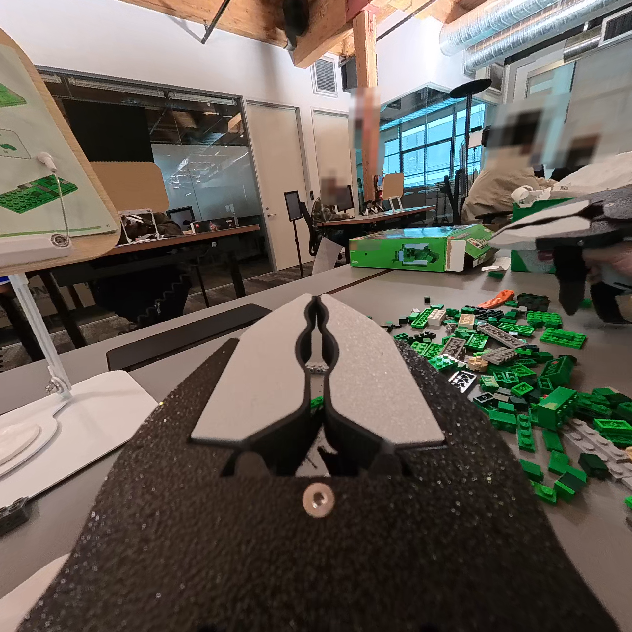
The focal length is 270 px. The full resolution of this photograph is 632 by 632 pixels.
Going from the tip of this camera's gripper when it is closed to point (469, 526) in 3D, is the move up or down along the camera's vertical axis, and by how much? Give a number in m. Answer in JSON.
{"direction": "down", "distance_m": 0.046}

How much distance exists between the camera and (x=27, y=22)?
2.318 m

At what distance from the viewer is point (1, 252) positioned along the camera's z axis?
0.658 feet

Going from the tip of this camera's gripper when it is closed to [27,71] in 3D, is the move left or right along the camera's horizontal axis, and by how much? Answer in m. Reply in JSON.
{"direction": "left", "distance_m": 0.279}

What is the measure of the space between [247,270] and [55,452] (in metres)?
4.274

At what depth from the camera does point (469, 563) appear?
42mm

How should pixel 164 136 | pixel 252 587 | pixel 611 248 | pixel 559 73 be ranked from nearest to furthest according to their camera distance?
pixel 252 587, pixel 611 248, pixel 164 136, pixel 559 73

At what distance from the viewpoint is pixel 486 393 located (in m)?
0.216

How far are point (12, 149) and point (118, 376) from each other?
0.792 feet

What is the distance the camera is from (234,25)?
3.254 m

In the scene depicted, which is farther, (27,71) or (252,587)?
(27,71)

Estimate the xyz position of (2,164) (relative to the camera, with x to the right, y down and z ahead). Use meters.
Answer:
(-0.264, -0.128, 0.224)

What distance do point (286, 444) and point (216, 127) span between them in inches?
175.85

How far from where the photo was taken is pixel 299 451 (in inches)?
7.54

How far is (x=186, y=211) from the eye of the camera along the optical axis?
2.396 meters

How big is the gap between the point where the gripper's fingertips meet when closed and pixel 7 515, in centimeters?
23.5

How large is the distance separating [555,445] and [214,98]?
4.602 m

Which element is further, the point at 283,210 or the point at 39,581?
the point at 283,210

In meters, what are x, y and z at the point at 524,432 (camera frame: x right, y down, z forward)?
(0.142, 0.079, 0.180)

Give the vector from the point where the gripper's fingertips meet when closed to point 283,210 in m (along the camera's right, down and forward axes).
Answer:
(-0.528, -1.727, 4.218)

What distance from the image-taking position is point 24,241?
213 mm

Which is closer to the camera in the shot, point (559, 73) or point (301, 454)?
point (301, 454)

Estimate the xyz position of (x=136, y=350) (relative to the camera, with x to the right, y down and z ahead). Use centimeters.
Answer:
(-27.4, 5.3, 40.5)

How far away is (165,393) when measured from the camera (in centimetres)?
28.8

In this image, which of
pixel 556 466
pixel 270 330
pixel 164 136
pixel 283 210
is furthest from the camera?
pixel 283 210

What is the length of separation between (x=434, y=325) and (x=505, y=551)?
0.339 metres

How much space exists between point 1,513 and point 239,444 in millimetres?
230
